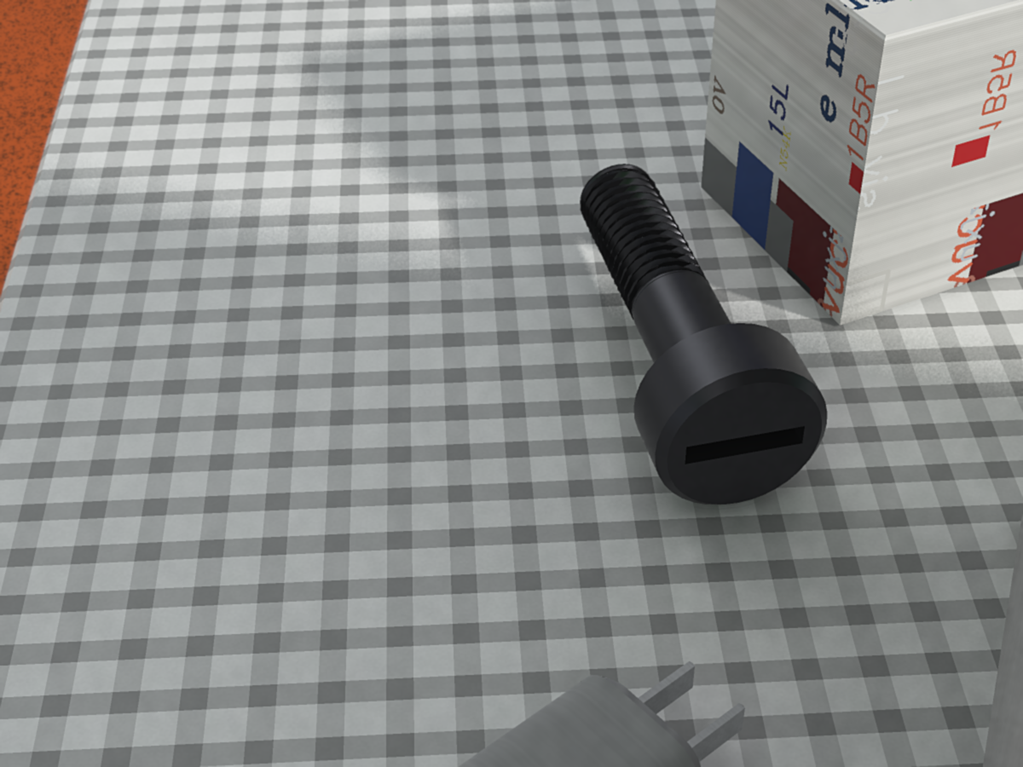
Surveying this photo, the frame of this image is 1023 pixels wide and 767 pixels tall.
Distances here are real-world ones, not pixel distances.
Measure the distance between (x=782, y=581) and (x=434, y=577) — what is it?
0.072 m

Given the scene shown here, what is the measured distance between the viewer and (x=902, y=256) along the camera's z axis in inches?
15.56

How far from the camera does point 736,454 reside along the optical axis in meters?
0.343

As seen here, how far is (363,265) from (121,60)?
0.133 metres

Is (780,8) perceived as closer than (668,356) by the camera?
No

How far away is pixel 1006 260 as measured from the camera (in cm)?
41.4

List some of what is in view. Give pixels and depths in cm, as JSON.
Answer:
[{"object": "bolt", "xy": [708, 373], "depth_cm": 33.3}]

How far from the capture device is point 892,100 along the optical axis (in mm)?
361

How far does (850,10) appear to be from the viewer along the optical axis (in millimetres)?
359

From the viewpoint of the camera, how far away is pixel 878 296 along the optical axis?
1.314 feet

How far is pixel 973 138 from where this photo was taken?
0.381m

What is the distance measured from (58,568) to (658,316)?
0.140m

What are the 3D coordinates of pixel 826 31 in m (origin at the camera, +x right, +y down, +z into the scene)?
(0.071, -0.079, 0.369)

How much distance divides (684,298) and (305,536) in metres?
0.098

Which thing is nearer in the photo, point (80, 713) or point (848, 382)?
point (80, 713)

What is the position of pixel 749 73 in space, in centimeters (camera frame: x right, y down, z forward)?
(5.9, -7.6, 40.5)

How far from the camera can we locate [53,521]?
35.3cm

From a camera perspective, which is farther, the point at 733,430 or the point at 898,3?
the point at 898,3
